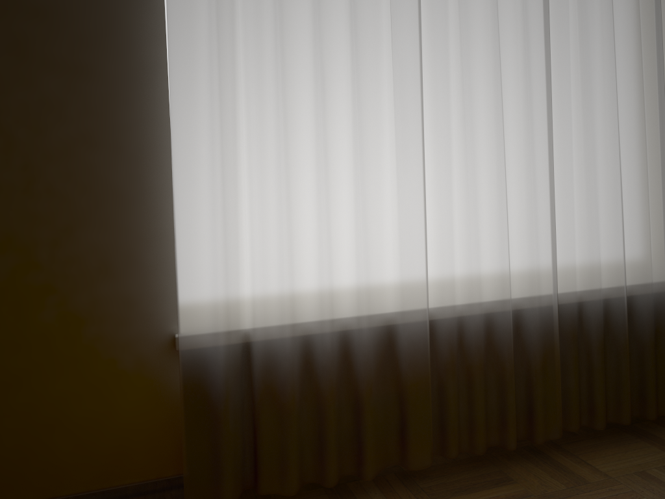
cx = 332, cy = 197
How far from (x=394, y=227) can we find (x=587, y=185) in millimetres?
676

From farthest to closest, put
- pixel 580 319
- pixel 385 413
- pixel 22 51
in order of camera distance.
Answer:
pixel 580 319 → pixel 385 413 → pixel 22 51

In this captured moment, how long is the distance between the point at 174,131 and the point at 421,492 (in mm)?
1191

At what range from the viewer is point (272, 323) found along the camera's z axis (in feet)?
5.06

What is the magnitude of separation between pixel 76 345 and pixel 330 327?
2.16ft

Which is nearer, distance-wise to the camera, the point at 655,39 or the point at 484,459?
the point at 484,459

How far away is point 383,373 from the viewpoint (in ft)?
5.45

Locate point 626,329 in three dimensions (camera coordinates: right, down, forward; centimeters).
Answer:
(96, 43, 187)

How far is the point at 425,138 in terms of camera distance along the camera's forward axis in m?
1.72

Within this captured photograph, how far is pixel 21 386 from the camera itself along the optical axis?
1440 mm

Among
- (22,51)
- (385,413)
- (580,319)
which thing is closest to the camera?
(22,51)

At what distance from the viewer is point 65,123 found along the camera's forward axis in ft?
4.83

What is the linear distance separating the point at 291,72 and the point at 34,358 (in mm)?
997

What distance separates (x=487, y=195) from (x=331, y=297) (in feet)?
1.93

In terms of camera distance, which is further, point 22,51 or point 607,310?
point 607,310

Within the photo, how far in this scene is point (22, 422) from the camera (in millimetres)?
1440

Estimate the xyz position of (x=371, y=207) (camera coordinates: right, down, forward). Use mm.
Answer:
(110, 28, 1632)

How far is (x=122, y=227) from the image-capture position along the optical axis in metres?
1.51

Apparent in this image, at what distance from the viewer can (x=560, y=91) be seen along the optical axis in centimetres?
183

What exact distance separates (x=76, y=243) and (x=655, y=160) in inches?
71.9

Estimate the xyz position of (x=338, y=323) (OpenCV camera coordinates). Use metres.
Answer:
(0.02, 0.35, 1.61)

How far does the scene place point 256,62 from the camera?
60.2 inches

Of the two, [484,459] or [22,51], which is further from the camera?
[484,459]
